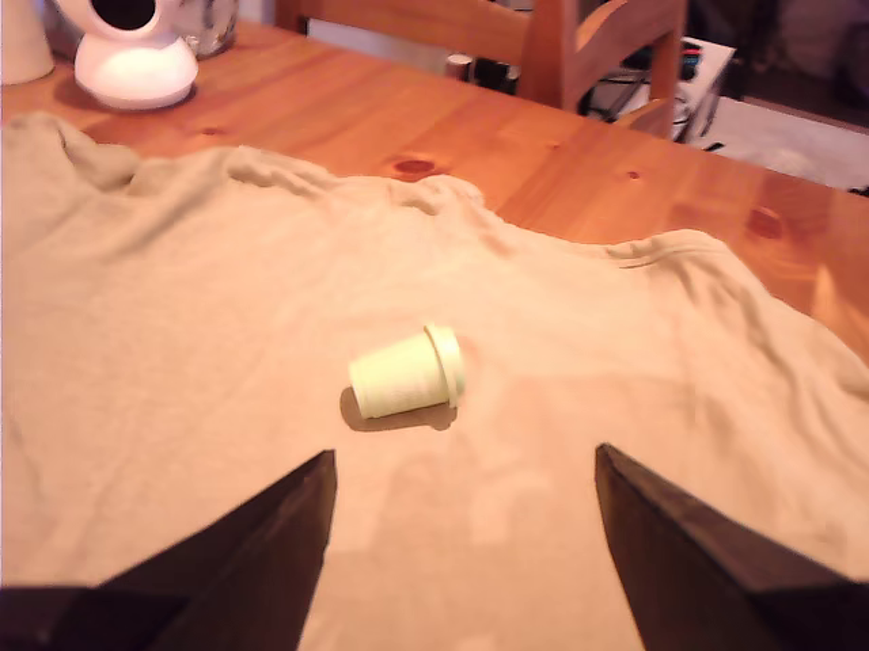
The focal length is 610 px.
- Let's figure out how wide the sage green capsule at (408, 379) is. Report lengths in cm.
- 2.8 centimeters
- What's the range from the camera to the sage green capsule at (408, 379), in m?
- 0.238 meters
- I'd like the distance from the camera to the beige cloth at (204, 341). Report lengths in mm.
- 272 millimeters
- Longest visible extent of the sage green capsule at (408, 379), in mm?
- 45 millimeters
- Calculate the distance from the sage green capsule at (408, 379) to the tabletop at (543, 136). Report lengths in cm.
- 29.0 centimeters
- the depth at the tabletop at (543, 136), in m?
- 0.459 meters
